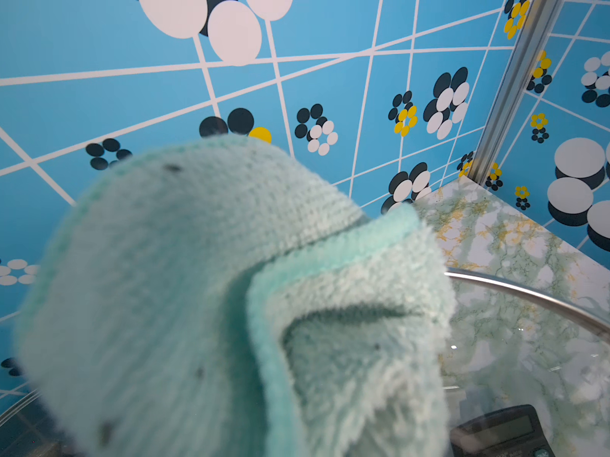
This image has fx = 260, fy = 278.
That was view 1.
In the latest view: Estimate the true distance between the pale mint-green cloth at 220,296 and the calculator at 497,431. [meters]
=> 0.432
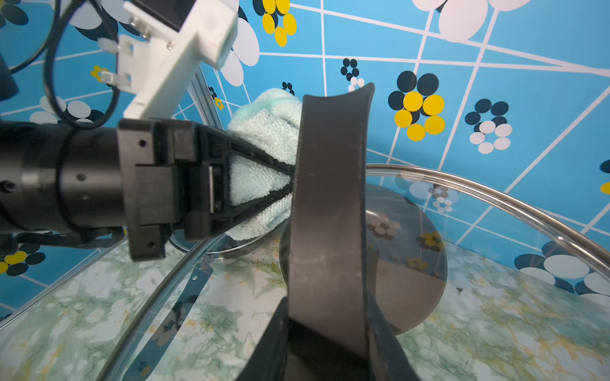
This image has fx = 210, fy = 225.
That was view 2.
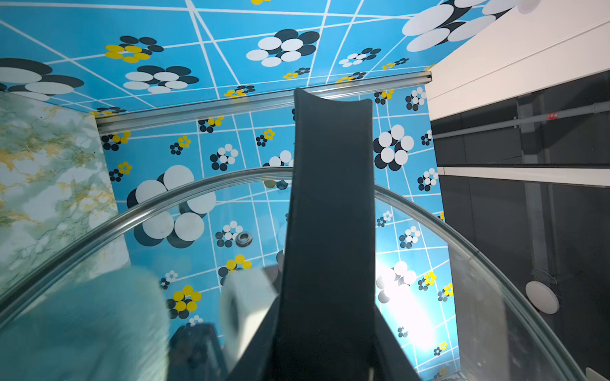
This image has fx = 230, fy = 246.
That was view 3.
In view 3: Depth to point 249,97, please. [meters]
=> 0.622
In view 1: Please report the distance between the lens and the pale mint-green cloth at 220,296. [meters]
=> 0.058
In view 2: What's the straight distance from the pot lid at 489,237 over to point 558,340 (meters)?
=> 0.174
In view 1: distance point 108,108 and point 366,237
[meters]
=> 0.306
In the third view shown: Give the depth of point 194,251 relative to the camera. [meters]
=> 0.676
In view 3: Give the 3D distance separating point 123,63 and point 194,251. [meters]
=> 0.463
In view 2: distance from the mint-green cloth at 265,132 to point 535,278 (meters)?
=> 0.591
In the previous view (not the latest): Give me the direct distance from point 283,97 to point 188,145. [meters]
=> 0.097
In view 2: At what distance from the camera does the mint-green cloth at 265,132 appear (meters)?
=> 0.149
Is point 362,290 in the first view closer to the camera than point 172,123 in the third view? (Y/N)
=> Y
